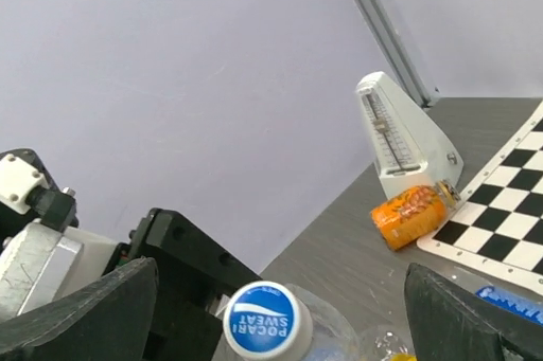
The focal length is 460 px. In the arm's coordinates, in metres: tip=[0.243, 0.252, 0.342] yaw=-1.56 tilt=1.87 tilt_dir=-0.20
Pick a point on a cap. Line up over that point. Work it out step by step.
Cap: pixel (266, 321)
Where the gripper would land: below the picture
Offset right in the picture ≈ -0.016 m
Offset up in the picture ≈ 0.003 m
Picture right, in the arm's axes = (cos(yaw), sin(yaw)) = (cos(-1.56), sin(-1.56)) = (0.011, -1.000)
Picture up, in the arm's axes = (-sin(yaw), cos(yaw)) = (1.000, 0.011)
Move = offset right × picture right + offset up × picture up = -0.016 × (0.011, -1.000) + 0.003 × (1.000, 0.011) = (0.003, 0.016) m
Goal = tip + move = (0.243, 0.252) + (0.003, 0.016) = (0.246, 0.268) m
Length of the move = √(0.003² + 0.016²) = 0.016 m
Already lined up (within 0.02 m)? 0.016 < 0.02, so yes
